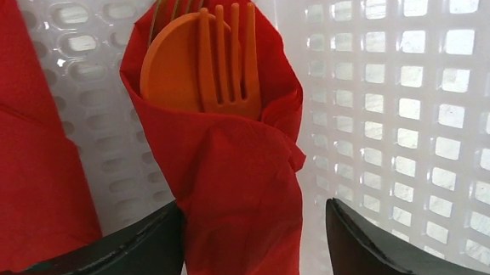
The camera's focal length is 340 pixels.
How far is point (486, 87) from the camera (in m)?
0.086
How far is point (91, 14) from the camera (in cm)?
11.6
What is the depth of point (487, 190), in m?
0.094
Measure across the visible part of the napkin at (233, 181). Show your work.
Physical size ≈ 5.2 cm
Opposite edges: (177, 200), (304, 158)
Size in pixels = √((304 - 177)² + (200 - 158)²) = 134 px
